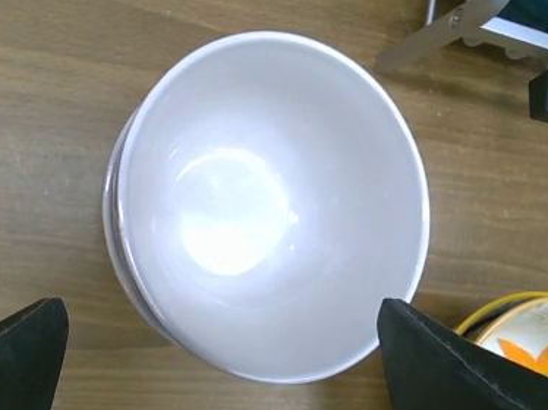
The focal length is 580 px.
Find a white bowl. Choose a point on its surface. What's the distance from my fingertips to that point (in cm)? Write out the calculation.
Where the fingertips would meet: pixel (220, 312), depth ≈ 14.9 cm
White bowl: pixel (273, 211), depth ≈ 24.7 cm
Forward = object depth - fingertip depth = 24.7 - 14.9 = 9.8 cm
Right of the fingertips ≈ 1.8 cm
Down from the fingertips ≈ -3.1 cm
Total distance = √(forward² + right² + down²) = √(9.8² + 1.8² + (-3.1)²) = 10.4 cm
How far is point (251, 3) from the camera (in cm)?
27.6
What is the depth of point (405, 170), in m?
0.21
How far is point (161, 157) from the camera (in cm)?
20.8
